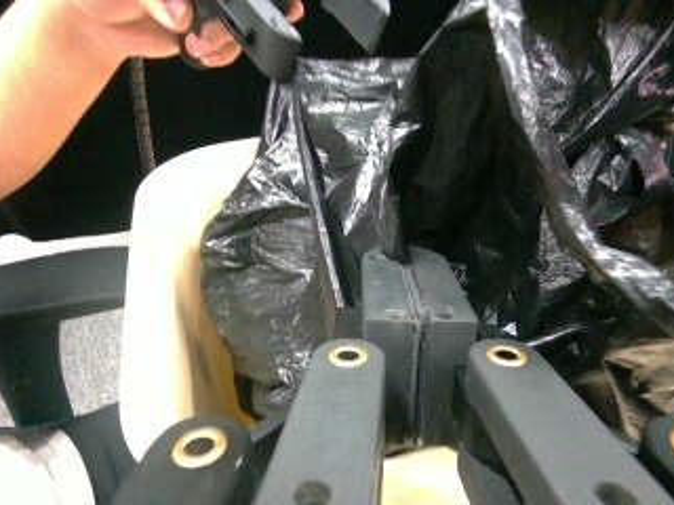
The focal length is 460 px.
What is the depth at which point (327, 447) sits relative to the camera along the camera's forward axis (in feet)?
0.18

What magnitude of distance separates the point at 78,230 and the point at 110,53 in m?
1.28

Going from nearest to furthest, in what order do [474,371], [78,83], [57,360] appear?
[474,371] → [78,83] → [57,360]

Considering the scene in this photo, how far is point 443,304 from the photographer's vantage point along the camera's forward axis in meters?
0.09

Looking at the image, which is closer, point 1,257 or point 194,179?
point 194,179

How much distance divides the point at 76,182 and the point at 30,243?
0.31 meters

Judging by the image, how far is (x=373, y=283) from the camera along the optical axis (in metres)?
0.09

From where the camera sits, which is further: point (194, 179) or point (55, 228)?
point (55, 228)

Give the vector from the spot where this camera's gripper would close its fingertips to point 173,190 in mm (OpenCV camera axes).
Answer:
(-87, -34, 97)

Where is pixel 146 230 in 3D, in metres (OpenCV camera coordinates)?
(-0.074, -0.009, 0.183)

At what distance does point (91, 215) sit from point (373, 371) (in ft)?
5.03

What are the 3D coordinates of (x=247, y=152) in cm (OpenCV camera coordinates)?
(-4.5, -5.0, 23.2)

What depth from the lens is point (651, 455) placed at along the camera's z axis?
53mm

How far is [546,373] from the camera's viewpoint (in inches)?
2.64

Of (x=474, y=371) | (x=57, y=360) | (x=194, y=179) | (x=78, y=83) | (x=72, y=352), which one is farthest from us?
(x=72, y=352)

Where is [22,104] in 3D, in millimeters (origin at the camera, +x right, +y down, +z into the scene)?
(-226, -107, 338)

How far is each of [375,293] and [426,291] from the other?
10 mm

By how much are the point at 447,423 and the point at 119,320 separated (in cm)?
143.5

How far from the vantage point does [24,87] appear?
1.085 ft

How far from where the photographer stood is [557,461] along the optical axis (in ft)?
0.17

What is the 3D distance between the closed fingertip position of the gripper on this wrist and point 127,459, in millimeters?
485

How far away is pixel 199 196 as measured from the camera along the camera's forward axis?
21.9cm

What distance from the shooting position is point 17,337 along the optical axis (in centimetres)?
50.2

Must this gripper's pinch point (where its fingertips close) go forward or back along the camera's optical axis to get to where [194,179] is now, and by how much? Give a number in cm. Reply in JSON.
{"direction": "forward", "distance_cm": 10.7}

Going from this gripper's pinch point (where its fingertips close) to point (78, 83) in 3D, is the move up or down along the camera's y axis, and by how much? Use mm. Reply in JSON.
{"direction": "up", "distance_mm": 129}
